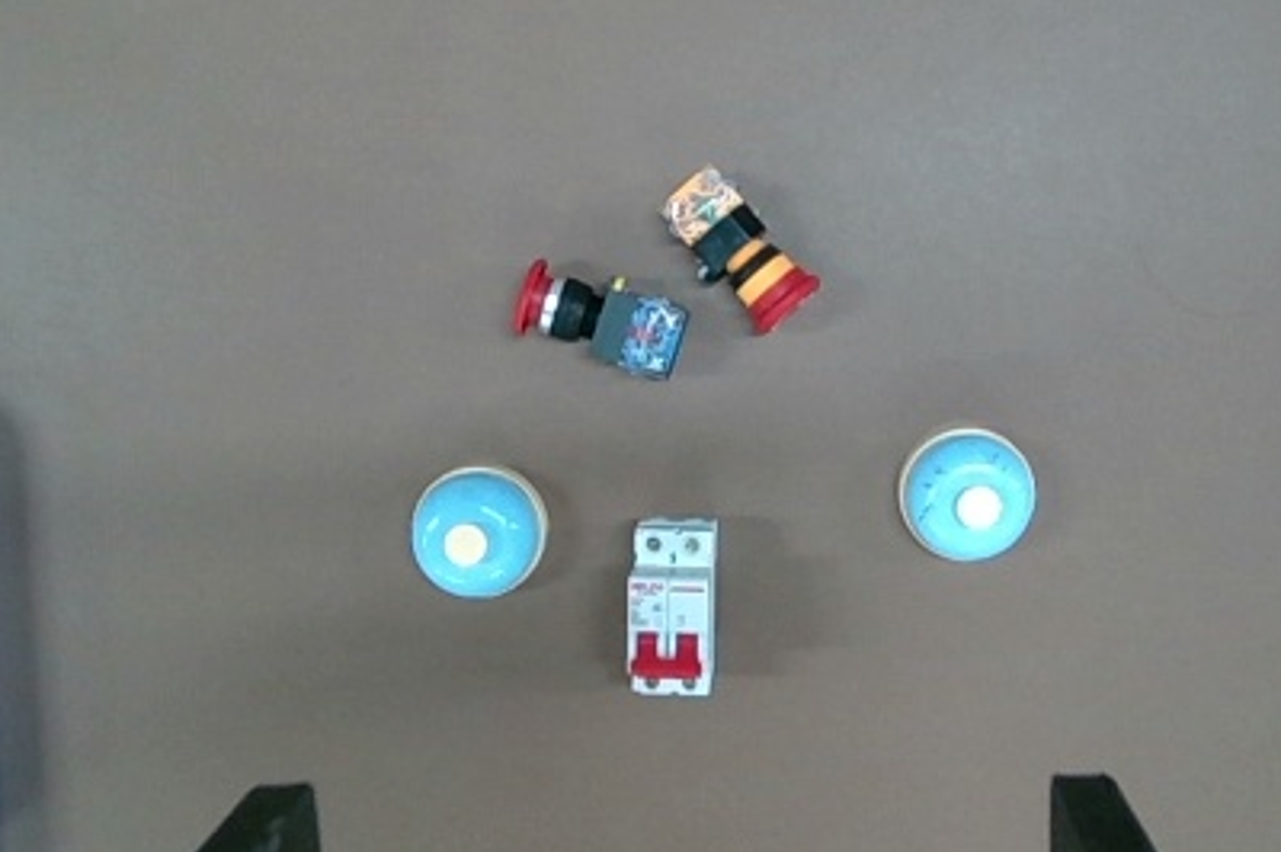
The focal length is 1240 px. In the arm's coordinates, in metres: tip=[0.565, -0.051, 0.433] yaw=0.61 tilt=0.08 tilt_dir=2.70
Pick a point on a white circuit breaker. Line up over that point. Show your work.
White circuit breaker: pixel (670, 642)
Where the gripper would land: (774, 434)
Gap right in the picture ≈ -0.045 m
Gap up in the picture ≈ -0.083 m
Picture right, in the arm's axes = (cos(yaw), sin(yaw)) = (cos(0.61), sin(0.61)) = (0.820, 0.573)
Picture up, in the arm's axes = (-sin(yaw), cos(yaw)) = (-0.573, 0.820)
Move = gap right × picture right + gap up × picture up = -0.045 × (0.820, 0.573) + (-0.083) × (-0.573, 0.820) = (0.011, -0.094) m
Target = tip + move = (0.565, -0.051) + (0.011, -0.094) = (0.576, -0.145) m
Distance to move = √(0.011² + (-0.094)²) = 0.095 m
Already lined up (within 0.02 m)? 0.095 ≥ 0.02, so no
